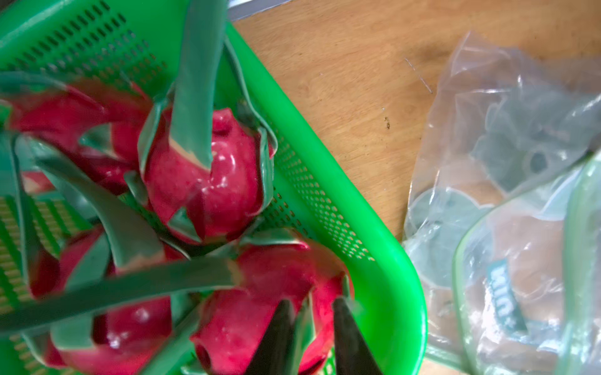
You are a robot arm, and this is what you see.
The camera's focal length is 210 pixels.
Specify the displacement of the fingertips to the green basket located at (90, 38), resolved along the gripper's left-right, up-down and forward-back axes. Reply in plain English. The displacement from the fingertips to the green basket in the end-effector frame is 0.182 m left, 0.115 m up and 0.149 m forward.
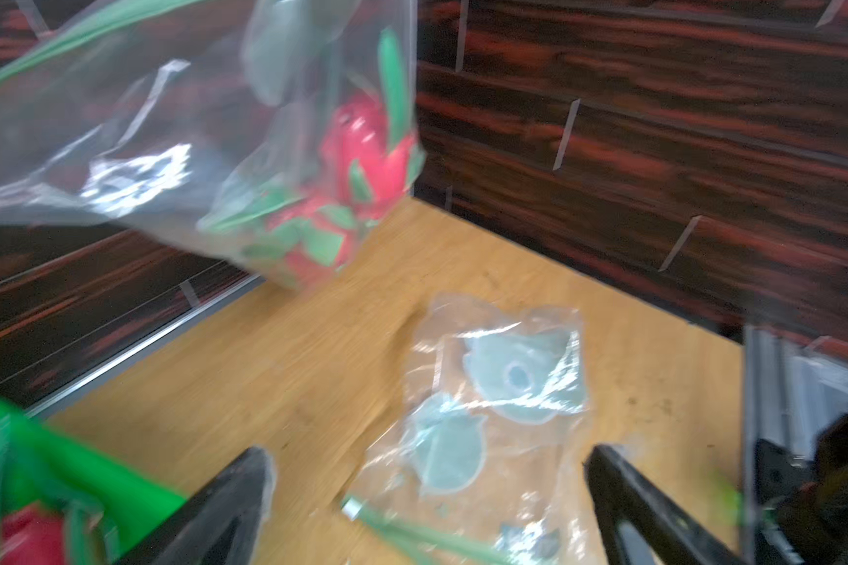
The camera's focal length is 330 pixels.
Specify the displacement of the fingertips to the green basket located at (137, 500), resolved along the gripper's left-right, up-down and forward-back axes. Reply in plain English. The displacement from the fingertips to the green basket in the end-effector frame is 0.234 m left, 0.188 m down and 0.100 m forward.
